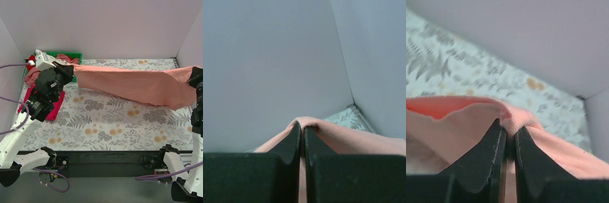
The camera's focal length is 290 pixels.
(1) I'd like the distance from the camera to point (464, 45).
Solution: 67.7 centimeters
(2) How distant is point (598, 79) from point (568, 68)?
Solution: 12.2 centimeters
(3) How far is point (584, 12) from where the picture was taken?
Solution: 67.7 centimeters
